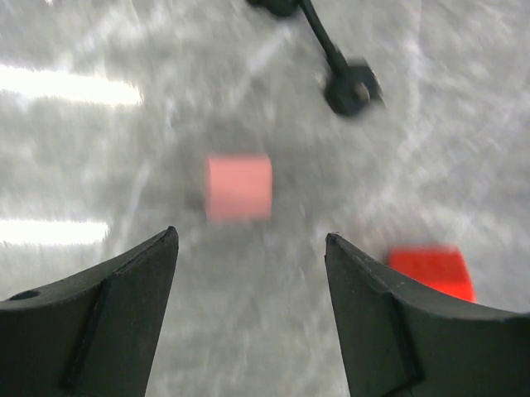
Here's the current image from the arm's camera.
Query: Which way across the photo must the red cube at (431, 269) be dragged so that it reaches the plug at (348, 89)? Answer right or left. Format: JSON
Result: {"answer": "left"}
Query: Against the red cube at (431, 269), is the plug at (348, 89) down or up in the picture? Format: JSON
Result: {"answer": "up"}
